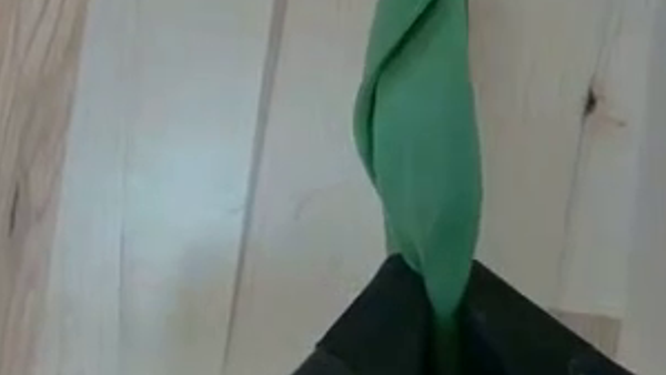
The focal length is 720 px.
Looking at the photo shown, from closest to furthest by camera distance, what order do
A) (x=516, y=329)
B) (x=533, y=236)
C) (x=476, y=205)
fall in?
(x=516, y=329)
(x=476, y=205)
(x=533, y=236)

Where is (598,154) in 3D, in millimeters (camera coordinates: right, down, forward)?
(63, -8, 166)

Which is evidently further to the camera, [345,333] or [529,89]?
[529,89]

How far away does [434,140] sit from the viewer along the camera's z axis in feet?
0.326

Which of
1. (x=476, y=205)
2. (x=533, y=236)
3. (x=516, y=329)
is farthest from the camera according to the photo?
(x=533, y=236)

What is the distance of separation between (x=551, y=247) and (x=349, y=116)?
56 millimetres

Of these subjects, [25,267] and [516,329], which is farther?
[25,267]

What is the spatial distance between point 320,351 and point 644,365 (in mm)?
118

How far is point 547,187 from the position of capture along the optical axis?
16.6 centimetres

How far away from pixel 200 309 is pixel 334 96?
58 millimetres

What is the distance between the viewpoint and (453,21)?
10.4 centimetres

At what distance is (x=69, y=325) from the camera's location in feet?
0.560

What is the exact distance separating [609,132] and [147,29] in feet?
0.366

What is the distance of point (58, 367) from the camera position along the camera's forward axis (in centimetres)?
17.1

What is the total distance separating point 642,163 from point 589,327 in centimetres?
4.1

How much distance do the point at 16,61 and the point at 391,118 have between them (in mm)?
111

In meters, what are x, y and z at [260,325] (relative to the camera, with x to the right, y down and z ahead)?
(-0.016, 0.032, 0.169)

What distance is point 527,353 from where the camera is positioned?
0.240 ft

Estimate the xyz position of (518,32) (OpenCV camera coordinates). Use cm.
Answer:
(4.4, -3.7, 16.8)

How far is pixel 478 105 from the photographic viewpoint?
0.550 ft

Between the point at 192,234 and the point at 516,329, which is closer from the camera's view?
the point at 516,329

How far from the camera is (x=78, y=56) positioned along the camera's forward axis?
0.172 m

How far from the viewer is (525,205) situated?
0.167 m
